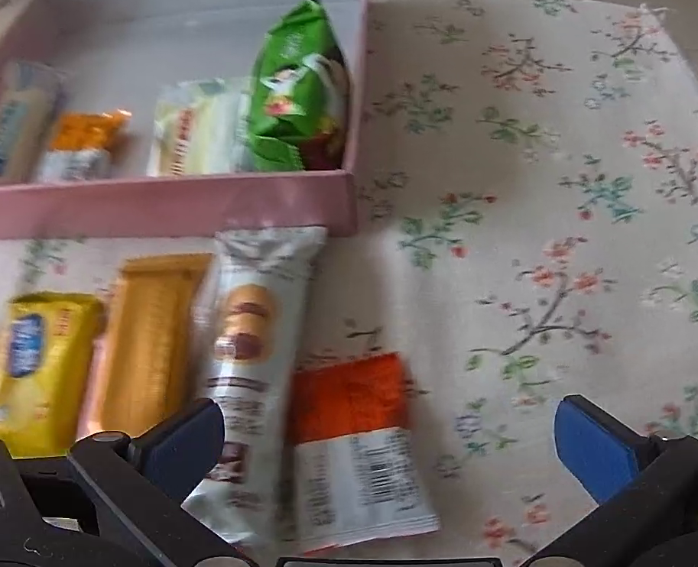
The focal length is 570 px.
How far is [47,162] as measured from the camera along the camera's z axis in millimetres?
274

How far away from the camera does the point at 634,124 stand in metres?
0.27

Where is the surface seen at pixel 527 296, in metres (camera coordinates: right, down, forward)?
(0.073, 0.006, 0.228)

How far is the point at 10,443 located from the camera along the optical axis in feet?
0.63

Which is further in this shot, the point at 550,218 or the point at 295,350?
the point at 550,218

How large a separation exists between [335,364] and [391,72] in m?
0.17

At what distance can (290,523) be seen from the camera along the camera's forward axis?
18.8 centimetres

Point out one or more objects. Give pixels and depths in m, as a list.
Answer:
- yellow pack (39, 367): 0.211 m
- pink box (123, 202): 0.238 m
- floral cloth (605, 214): 0.244 m
- long biscuit pack (257, 344): 0.204 m
- orange-and-white pack (356, 451): 0.195 m
- green pack (299, 92): 0.228 m

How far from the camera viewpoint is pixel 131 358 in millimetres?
197

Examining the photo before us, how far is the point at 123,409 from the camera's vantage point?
0.612 ft

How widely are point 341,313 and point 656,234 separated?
5.86 inches

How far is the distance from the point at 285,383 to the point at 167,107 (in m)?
0.17

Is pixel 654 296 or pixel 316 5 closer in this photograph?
pixel 654 296

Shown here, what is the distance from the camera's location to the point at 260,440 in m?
0.19

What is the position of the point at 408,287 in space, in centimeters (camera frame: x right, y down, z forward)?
(2.5, 0.2, 23.6)

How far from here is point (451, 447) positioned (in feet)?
0.66

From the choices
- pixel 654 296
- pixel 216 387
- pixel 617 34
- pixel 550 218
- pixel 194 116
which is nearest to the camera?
pixel 216 387

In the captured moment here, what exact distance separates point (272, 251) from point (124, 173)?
10.9 centimetres
